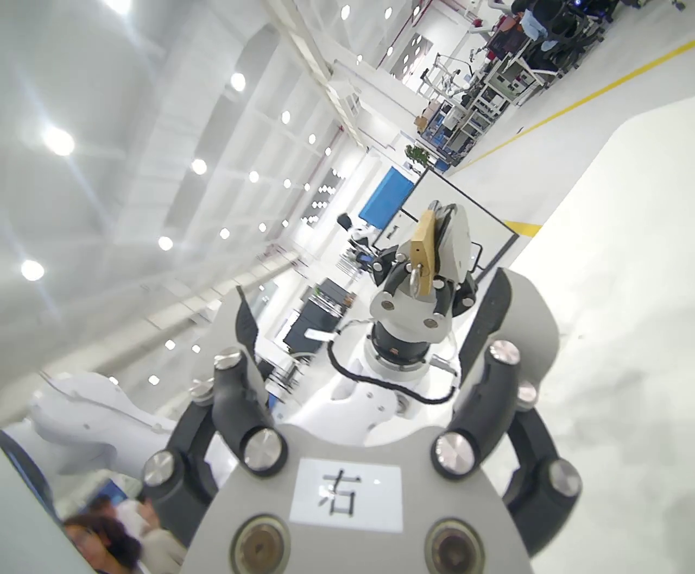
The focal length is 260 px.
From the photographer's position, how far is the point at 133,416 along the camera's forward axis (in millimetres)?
414

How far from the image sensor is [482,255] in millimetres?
2167

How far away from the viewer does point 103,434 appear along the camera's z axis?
0.371 meters

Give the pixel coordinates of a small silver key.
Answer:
(416, 281)

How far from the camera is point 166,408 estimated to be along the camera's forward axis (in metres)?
5.786

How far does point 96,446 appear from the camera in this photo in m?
0.370

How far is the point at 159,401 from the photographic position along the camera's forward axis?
5690mm

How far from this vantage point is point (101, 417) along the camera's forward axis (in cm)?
37.7
